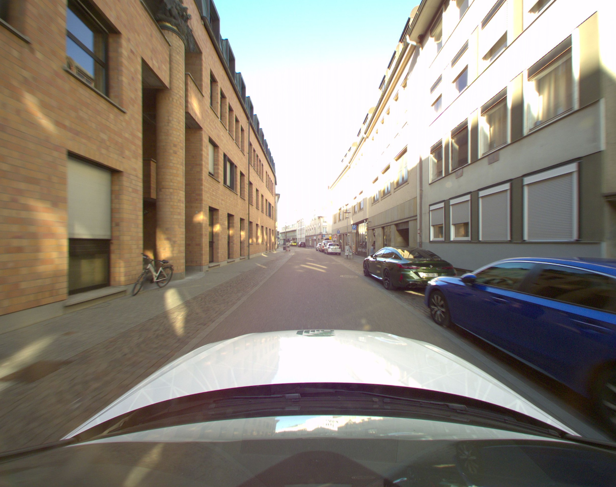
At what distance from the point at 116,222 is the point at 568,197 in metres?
11.1

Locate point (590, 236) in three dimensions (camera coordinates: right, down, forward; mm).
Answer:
(5524, -120, 4571)

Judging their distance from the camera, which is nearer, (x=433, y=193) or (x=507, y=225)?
(x=507, y=225)

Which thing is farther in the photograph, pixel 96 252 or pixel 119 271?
pixel 119 271

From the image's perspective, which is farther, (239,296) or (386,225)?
(386,225)

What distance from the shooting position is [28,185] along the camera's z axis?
419 cm

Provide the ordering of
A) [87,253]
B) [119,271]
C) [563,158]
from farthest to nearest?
[119,271]
[87,253]
[563,158]

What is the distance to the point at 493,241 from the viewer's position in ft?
23.2

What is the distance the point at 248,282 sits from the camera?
8.72 m

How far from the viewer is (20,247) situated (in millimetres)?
4060

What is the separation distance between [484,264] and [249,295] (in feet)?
18.5

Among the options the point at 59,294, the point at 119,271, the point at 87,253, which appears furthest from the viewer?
the point at 119,271

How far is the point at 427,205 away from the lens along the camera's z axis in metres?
11.1

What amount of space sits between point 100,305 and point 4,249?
226 centimetres

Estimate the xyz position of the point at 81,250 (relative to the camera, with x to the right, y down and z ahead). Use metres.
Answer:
(-5.62, 0.20, 5.61)

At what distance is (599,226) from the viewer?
4.45m

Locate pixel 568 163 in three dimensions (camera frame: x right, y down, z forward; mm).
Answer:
(5495, -1661, 4952)

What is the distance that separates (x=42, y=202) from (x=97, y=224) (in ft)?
5.16

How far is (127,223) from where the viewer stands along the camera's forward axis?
6505 millimetres

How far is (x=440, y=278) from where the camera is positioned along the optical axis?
444 centimetres

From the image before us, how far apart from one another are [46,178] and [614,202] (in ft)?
36.0

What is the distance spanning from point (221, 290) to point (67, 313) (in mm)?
3406

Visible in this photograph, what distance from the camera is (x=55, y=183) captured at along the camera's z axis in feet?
15.3
